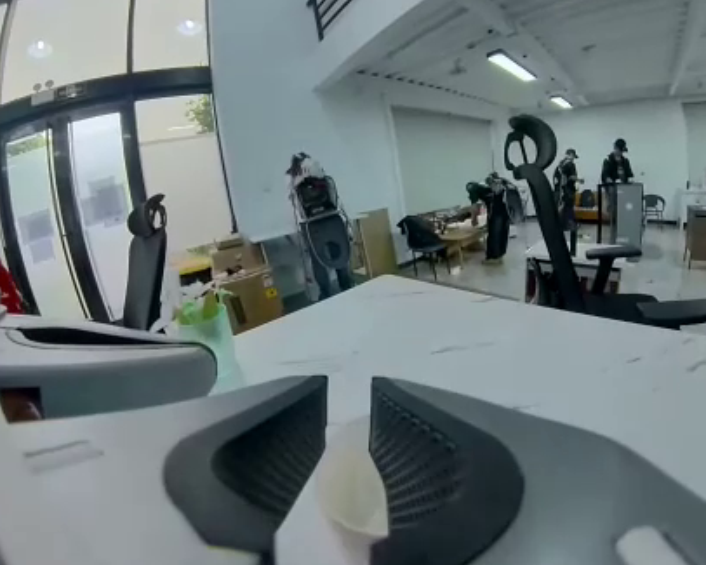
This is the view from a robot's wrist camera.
Q: how far the point at column 150, row 72 from the point at column 308, row 53
I need it in cm. No need to be exact. Leave out the unit.
A: 189
Q: From this vantage point, how far off is the point at column 369, row 122? I need it in cm. No need to be exact. Leave out the unit.
A: 321
Q: I'm wondering how far the point at column 200, row 221 is from the point at column 185, row 202. I need it in cm. No need to be exact. Leave out the unit.
A: 28
Q: What's the distance from my viewpoint to the point at column 461, row 65? I need it in cm. No need to be exact. Leave out the unit.
A: 225
Q: Now find how far the point at column 461, row 65 is from the point at column 369, row 122. I need it in cm. No need to be exact. Leave out the unit.
A: 142
